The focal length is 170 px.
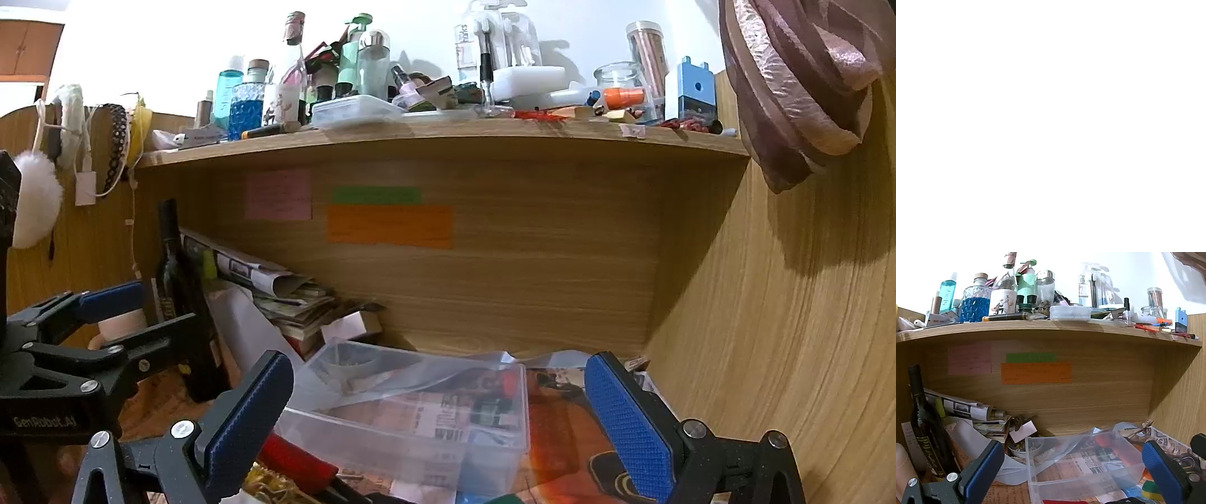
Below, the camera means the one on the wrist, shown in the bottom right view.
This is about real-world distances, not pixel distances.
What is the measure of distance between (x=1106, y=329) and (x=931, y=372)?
51.4 cm

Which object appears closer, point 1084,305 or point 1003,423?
point 1003,423

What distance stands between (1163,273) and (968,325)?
69.1 cm

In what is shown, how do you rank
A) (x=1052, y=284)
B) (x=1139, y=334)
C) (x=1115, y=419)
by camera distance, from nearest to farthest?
(x=1139, y=334) → (x=1052, y=284) → (x=1115, y=419)

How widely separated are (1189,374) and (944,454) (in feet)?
2.157

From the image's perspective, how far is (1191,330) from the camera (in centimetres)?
33.9

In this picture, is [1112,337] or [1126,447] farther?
[1126,447]

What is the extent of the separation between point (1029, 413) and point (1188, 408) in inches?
19.31

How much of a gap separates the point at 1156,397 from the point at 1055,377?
375 millimetres

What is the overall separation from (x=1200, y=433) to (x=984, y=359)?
500 millimetres

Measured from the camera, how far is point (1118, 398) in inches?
20.99

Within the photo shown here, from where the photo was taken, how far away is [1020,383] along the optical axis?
0.486 meters

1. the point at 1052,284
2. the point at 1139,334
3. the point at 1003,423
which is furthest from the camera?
the point at 1003,423

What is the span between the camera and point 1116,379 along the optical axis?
0.521 metres

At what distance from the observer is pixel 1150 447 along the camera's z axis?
85 millimetres

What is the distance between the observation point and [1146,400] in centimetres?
54.9

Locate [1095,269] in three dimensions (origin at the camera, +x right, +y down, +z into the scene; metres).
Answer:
(0.121, -0.335, 0.413)

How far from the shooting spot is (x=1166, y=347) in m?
0.454

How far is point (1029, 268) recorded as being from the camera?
37.9 centimetres

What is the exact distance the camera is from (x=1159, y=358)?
0.495 metres

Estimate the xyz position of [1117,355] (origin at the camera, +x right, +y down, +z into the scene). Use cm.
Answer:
(21.4, -7.8, 50.7)

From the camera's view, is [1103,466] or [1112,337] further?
[1103,466]

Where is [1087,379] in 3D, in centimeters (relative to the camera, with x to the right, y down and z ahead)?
(11.4, 0.4, 51.0)
